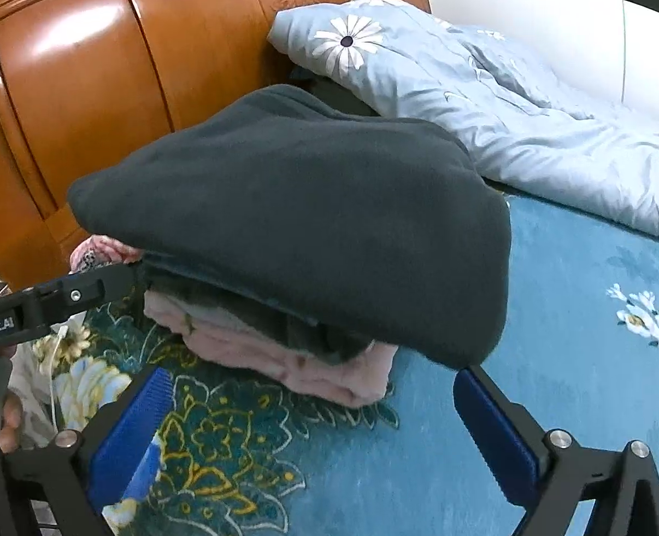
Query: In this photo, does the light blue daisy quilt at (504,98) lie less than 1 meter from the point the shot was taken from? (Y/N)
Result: Y.
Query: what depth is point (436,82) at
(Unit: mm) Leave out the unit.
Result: 527
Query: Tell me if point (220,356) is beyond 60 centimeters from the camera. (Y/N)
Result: N.
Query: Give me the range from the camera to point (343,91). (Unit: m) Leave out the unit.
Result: 0.61
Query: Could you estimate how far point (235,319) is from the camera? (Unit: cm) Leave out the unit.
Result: 28
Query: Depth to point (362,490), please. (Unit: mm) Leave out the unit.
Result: 208
